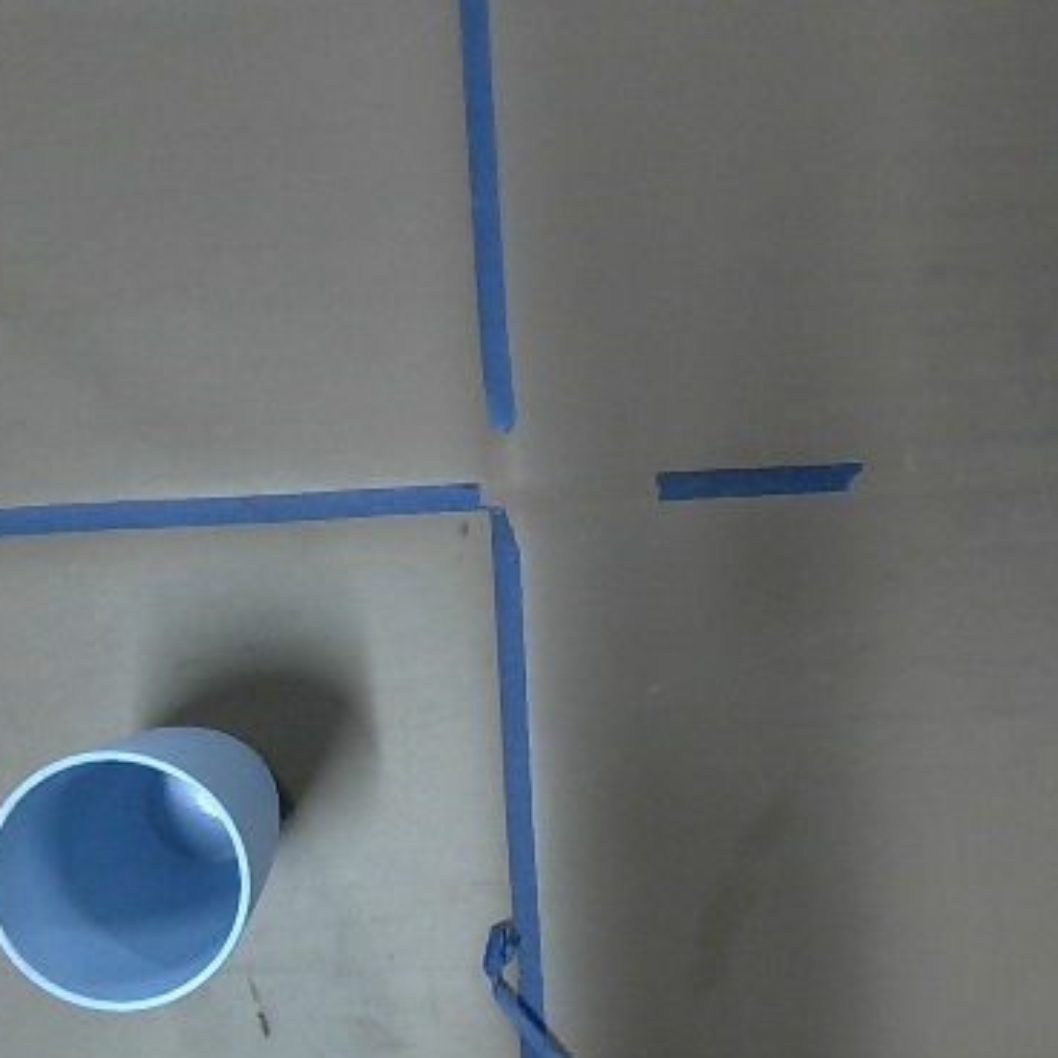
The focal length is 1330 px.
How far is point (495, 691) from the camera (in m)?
0.491
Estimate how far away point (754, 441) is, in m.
0.479
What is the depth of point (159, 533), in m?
0.482
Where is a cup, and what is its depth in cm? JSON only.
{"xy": [125, 863], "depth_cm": 47.3}
